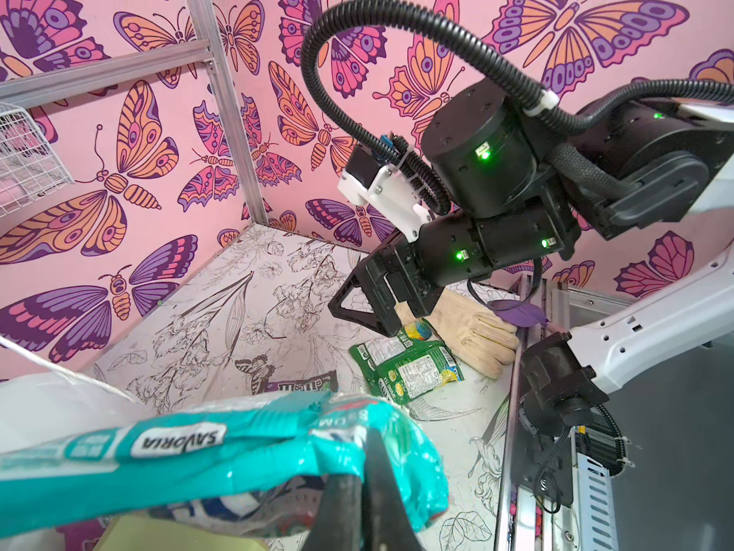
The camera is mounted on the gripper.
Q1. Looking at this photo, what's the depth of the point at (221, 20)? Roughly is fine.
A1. 25 in

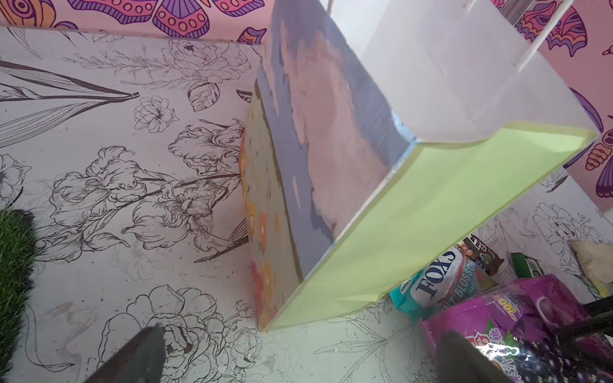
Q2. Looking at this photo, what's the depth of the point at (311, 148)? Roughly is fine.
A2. 7 in

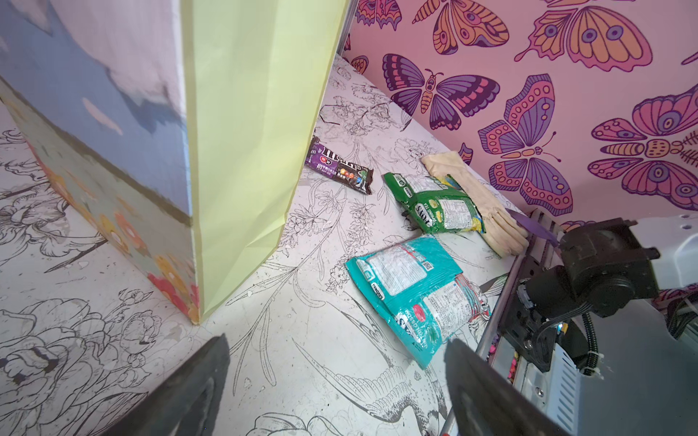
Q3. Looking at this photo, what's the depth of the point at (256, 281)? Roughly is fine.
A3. 10 in

